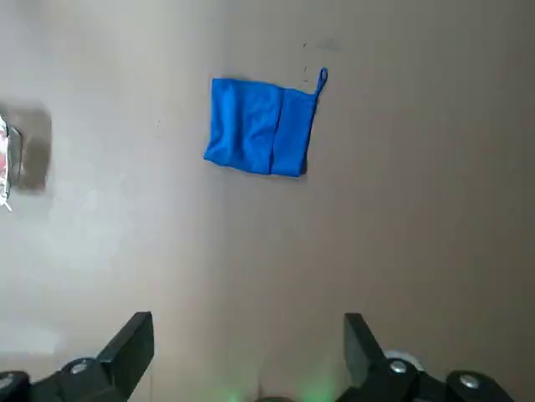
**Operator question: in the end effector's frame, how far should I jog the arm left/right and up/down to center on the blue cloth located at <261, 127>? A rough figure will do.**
The gripper should go 1 centimeter left and 13 centimeters up.

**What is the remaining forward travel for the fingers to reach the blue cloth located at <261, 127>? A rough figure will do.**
About 41 centimeters, forward only.

